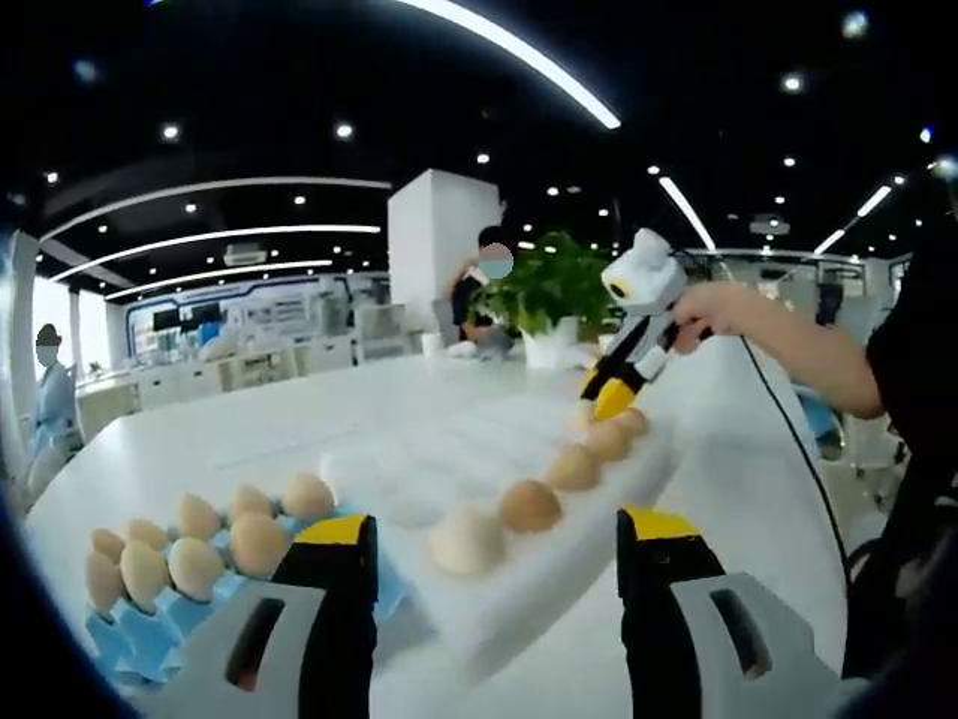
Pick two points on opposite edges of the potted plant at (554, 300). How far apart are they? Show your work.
Actual size ~ 23.0 cm
Endpoints: (515, 261), (580, 326)
Size in the image = sqrt((580 - 515)**2 + (326 - 261)**2) = 92 px
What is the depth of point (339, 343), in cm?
256.2
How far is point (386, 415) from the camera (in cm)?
50.5
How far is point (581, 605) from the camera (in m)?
0.14
